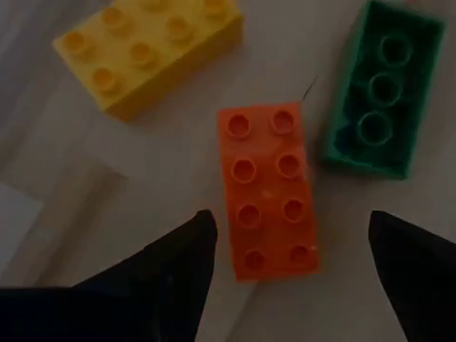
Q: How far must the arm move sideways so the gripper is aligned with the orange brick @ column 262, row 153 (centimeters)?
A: left: 1.2
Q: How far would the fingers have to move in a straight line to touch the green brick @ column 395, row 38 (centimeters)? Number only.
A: 8.1
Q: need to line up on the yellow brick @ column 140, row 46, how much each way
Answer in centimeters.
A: left: 5.7, up: 6.1
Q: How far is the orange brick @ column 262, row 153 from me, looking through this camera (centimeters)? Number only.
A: 11.3
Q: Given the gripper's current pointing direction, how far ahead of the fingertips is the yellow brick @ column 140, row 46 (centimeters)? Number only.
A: 2.4
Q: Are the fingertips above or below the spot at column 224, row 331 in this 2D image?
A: above
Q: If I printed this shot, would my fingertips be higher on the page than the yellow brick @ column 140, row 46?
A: no
